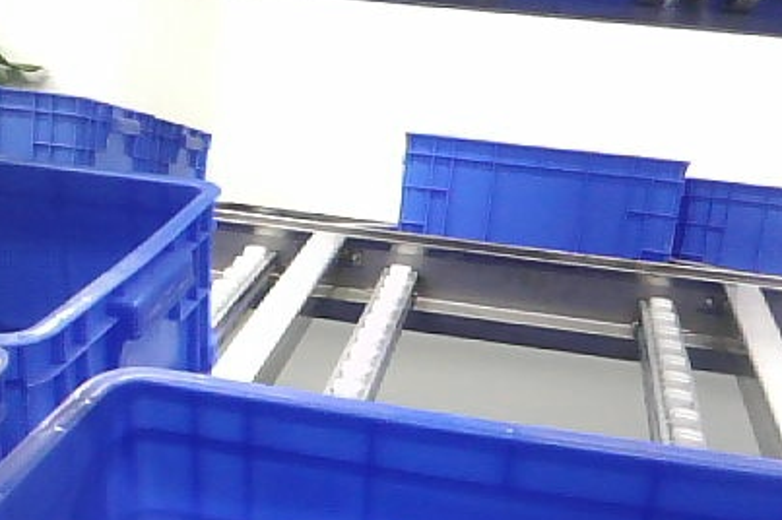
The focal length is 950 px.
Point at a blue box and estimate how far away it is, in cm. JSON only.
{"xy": [484, 191], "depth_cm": 148.5}
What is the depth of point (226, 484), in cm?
50.8
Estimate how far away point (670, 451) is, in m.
0.461
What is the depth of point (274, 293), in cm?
97.9
